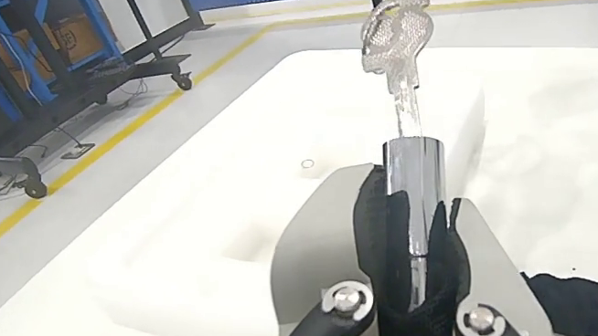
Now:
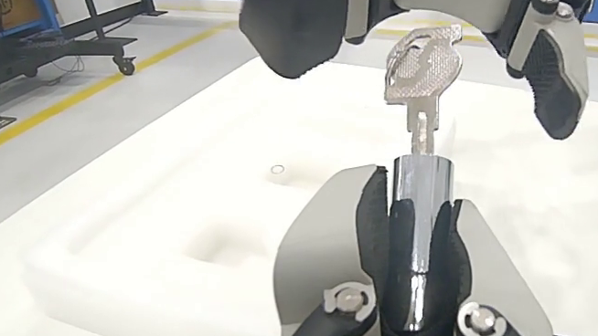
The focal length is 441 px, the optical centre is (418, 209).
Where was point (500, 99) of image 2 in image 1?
[535, 61]
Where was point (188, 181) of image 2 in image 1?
[226, 185]
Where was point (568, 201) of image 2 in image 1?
out of view
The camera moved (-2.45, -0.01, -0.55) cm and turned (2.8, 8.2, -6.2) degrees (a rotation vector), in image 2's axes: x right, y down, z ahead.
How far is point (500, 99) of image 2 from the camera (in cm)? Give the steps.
Same point in image 1: (535, 61)
Lens distortion: small
With the camera's turn undone = (535, 61) rotated by (-2.8, -8.2, 6.2) degrees = (482, 98)
Parallax in x = 482 - 500 = -18 px
Pixels from centre = 482 - 418 = 64 px
Depth = (focal length * move right - pixels from centre * move ahead) / parallax = (441 * (-2.45) - 64 * (-0.55)) / (-18) = (-1080.45 - (-35.2)) / (-18) = -1045.25 / (-18) = 58.1 cm
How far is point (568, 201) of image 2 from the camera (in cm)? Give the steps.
Same point in image 1: out of view, so can't triangulate
Depth by eye: about 40.5 cm
